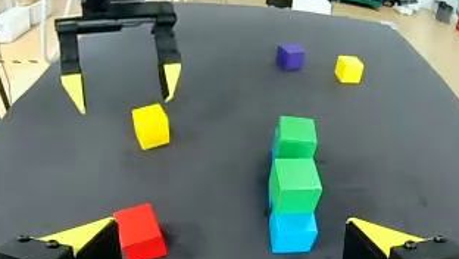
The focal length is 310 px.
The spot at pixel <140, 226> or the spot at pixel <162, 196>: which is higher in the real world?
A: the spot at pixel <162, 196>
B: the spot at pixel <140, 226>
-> B
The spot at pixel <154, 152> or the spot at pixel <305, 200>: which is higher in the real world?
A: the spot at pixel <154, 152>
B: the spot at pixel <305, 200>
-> B
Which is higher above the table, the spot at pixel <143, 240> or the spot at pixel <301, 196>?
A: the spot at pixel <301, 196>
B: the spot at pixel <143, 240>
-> A
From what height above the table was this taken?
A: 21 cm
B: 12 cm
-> A
